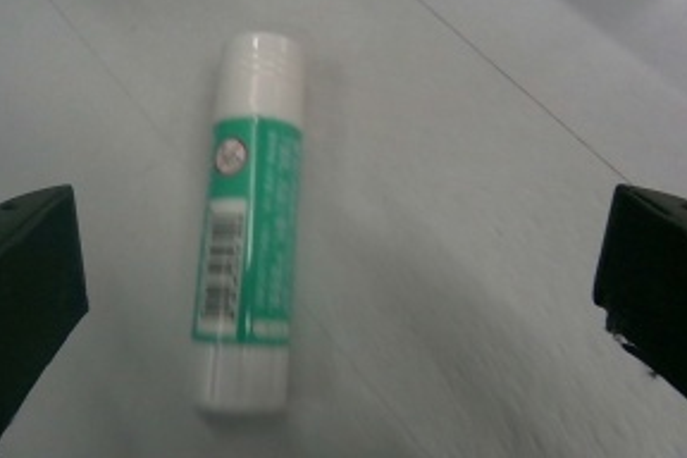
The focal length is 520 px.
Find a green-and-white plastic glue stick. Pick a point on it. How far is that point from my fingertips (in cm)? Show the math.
Where the fingertips would meet: pixel (331, 201), depth: about 11.2 cm
Green-and-white plastic glue stick: pixel (249, 232), depth: about 12.8 cm
Ahead = object depth - fingertip depth = 12.8 - 11.2 = 1.6 cm
Right of the fingertips: about -1.9 cm
Down from the fingertips: about 0.9 cm
Straight-line distance = sqrt(ahead^2 + right^2 + down^2) = sqrt(1.6^2 + (-1.9)^2 + 0.9^2) = 2.6 cm
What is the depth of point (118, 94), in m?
0.170
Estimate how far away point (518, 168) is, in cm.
15.0
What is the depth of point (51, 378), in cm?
14.7
